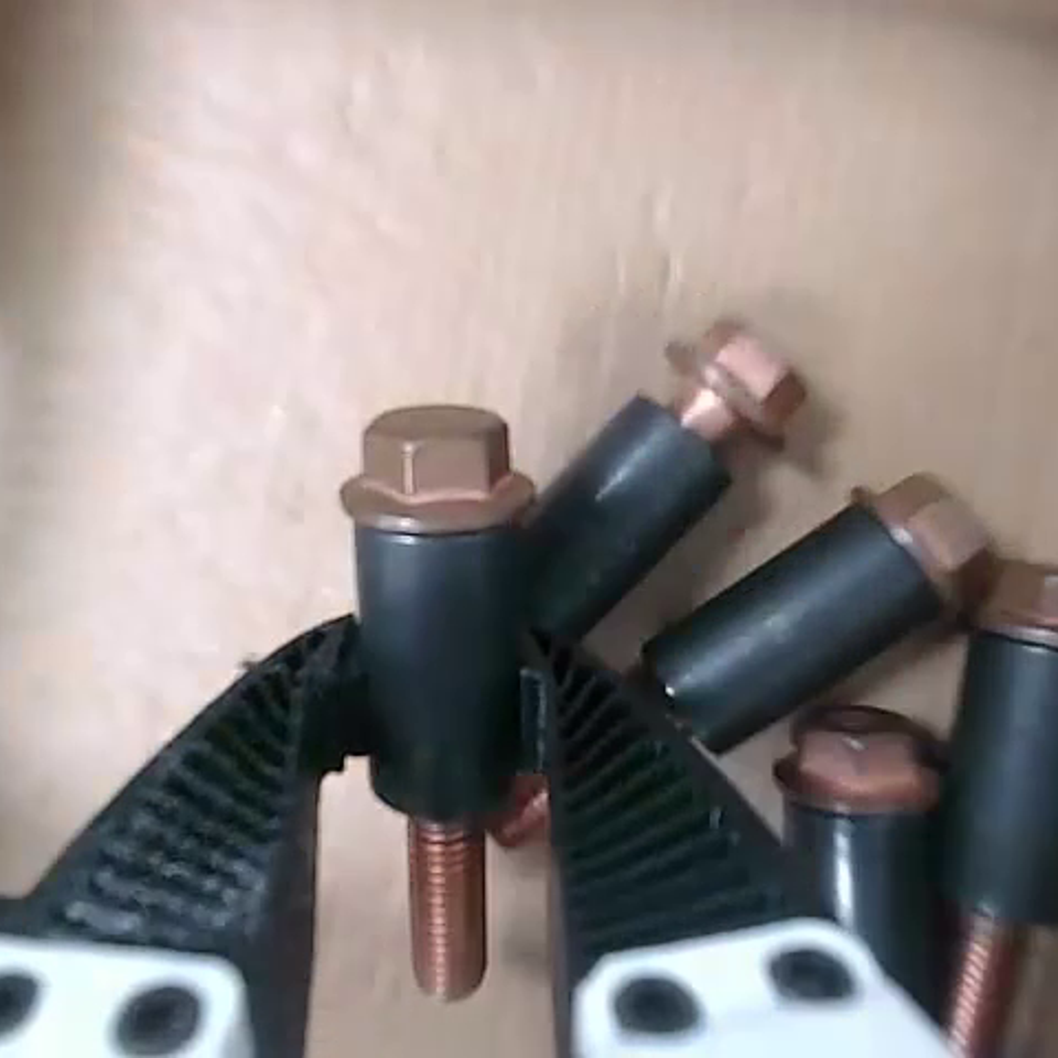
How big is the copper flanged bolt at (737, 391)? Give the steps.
Physical span ~ 1.9 cm
Edge pixels: (668, 347), (785, 422)
Span in the image = sqrt((785 - 668)**2 + (422 - 347)**2) = 139 px
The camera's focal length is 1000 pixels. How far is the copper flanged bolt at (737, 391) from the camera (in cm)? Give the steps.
Distance from the camera = focal length * physical span / span in the image = 1000 * 1.9 / 139 = 13.7 cm
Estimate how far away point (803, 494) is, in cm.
14.9
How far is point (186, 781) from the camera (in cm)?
9.9
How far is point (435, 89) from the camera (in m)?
0.15
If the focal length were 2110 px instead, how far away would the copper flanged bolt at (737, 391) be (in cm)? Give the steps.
Distance from the camera = focal length * physical span / span in the image = 2110 * 1.9 / 139 = 28.8 cm
